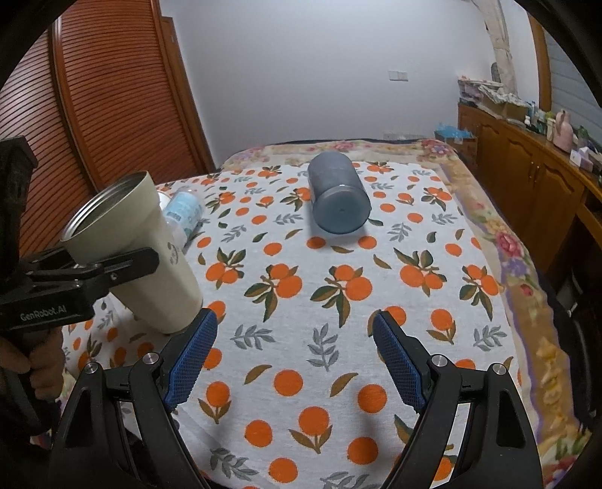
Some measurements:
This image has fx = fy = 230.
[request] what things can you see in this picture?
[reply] there's a cream container held by a gripper, a grey cylindrical object, a clear bluish item, a cloth with a fruit print, a floral cover underneath, wooden cabinets with clutter on top, and a wall switch.
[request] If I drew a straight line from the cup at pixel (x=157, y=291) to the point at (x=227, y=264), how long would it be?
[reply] roughly 10.5cm
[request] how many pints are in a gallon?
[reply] 8 pints
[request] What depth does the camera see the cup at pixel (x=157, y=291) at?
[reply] roughly 15.5cm
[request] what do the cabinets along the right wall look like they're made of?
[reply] they look like they're made of wood.
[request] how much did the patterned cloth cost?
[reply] i can't tell what it cost from a photo.
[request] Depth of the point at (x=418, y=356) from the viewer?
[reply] roughly 7.4cm
